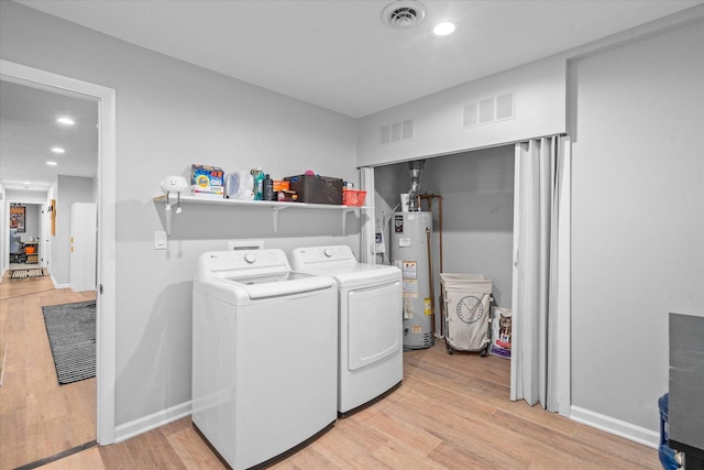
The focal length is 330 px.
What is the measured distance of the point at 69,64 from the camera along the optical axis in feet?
6.10

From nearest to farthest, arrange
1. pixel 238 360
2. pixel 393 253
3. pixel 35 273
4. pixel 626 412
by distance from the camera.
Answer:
pixel 238 360, pixel 626 412, pixel 393 253, pixel 35 273

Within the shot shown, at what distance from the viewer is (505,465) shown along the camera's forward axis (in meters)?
1.79

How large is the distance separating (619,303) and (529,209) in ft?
2.55

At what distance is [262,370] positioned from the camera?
69.6 inches

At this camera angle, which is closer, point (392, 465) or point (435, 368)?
point (392, 465)

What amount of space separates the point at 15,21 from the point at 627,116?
341 cm

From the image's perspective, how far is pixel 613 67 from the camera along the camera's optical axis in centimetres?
207

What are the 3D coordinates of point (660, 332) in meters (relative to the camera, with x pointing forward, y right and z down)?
(1.92, 1.78, 0.56)

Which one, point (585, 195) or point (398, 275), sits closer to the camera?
point (585, 195)

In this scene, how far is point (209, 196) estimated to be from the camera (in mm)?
2184

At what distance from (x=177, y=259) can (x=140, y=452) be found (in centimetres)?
113

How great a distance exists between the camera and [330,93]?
113 inches

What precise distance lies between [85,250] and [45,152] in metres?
2.32

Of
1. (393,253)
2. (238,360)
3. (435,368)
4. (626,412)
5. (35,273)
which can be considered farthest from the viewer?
(35,273)

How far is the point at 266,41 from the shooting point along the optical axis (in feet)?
6.77

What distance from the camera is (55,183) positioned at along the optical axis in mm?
7398

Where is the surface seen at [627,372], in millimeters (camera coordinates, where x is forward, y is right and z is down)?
(2029, 1675, 836)

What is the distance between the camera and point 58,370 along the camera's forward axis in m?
2.96

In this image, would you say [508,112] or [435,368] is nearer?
[508,112]

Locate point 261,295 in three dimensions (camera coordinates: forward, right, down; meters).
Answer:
(1.76, -0.48, 0.32)

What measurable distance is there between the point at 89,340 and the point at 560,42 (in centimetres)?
515

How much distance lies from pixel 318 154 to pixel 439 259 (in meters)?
1.83
